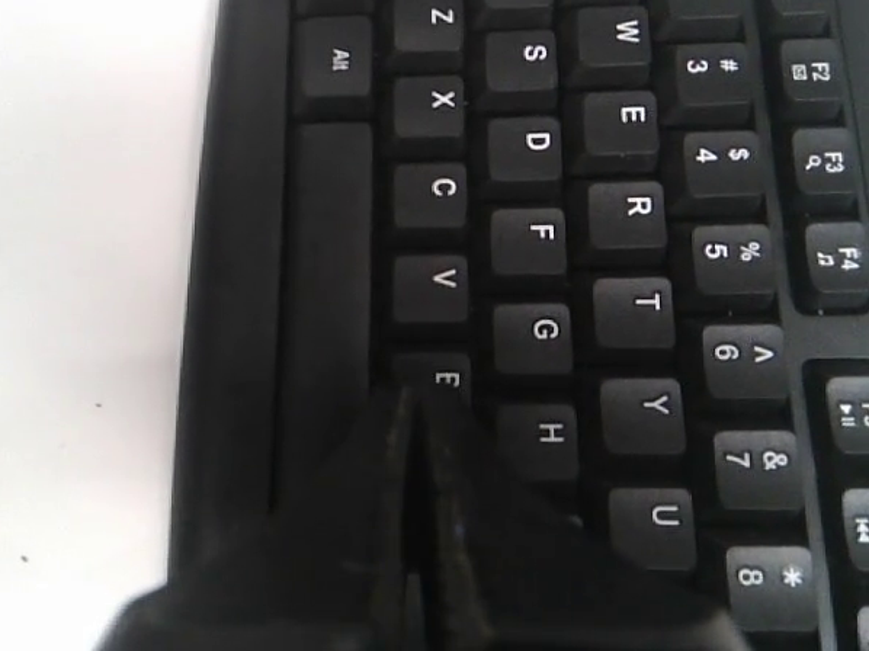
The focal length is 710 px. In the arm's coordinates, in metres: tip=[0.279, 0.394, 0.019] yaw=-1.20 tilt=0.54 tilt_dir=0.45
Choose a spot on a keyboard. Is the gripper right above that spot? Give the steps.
Keyboard: pixel (555, 186)
Spot straight below the gripper: (417, 469)
Gap right in the image ≈ 0.027 m
Gap up in the image ≈ 0.054 m
Image right, in the arm's axes = (cos(yaw), sin(yaw)) = (cos(-1.20), sin(-1.20)) = (0.362, -0.932)
Image up, in the arm's axes = (-sin(yaw), cos(yaw)) = (0.932, 0.362)
Move = gap right × image right + gap up × image up = 0.027 × (0.362, -0.932) + 0.054 × (0.932, 0.362) = (0.060, -0.006) m
Goal = tip + move = (0.279, 0.394) + (0.060, -0.006) = (0.339, 0.388) m
Distance to move = √(0.060² + (-0.006)²) = 0.060 m
Lined up (within 0.02 m)? 0.060 ≥ 0.02, so no
